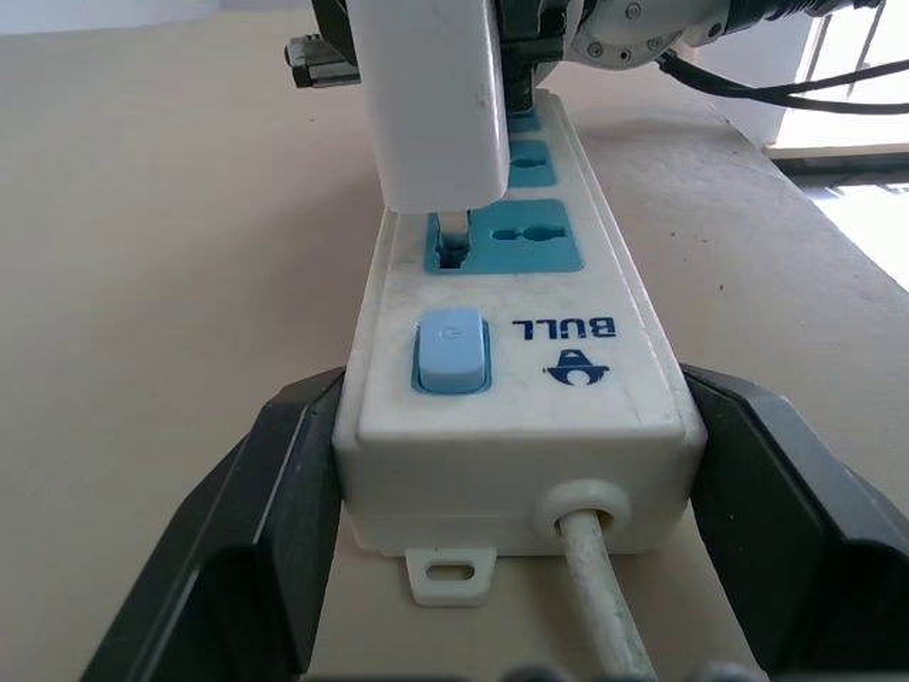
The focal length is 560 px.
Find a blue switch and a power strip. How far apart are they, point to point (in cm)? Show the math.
Blue switch: at (452, 354), depth ≈ 9.1 cm
Power strip: at (519, 385), depth ≈ 9.0 cm
Difference in the image plane ≈ 1.2 cm
Depth difference = 9.1 - 9.0 = 0.1 cm
Straight-line distance = √(difference in the image plane² + depth difference²) = √(1.2² + 0.1²) = 1.2 cm
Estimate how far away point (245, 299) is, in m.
0.17
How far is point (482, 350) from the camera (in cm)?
9.1
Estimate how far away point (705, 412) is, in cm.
8.5
